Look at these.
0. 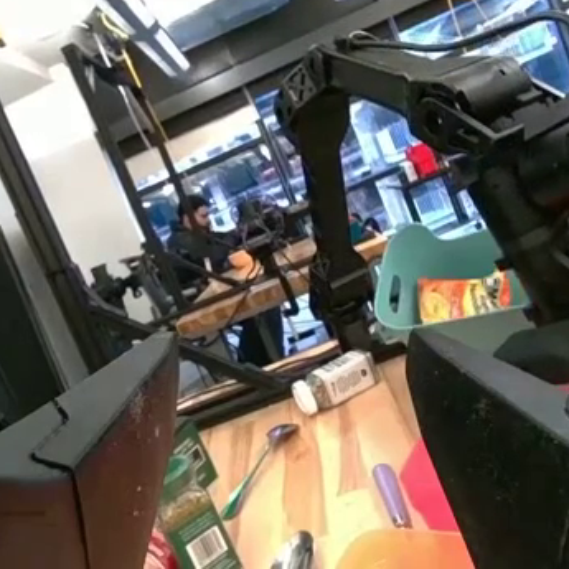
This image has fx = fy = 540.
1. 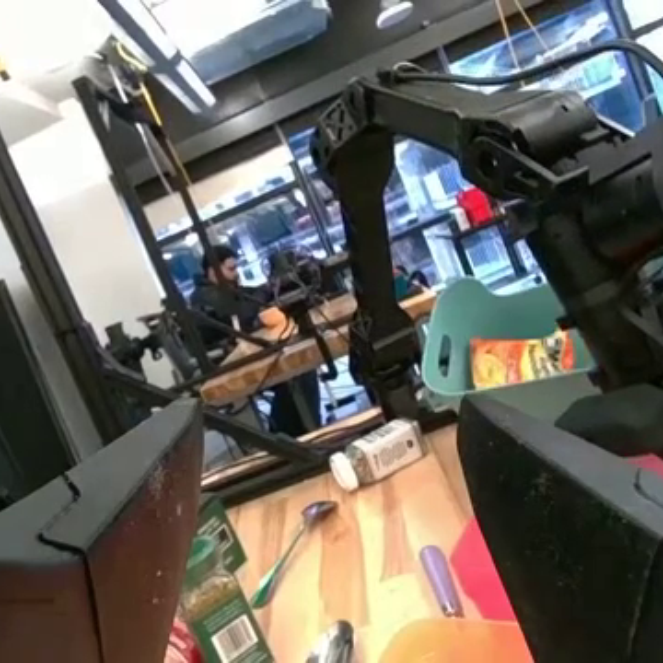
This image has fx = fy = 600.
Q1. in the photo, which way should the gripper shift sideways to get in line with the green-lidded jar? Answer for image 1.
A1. left

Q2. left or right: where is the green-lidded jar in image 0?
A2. left

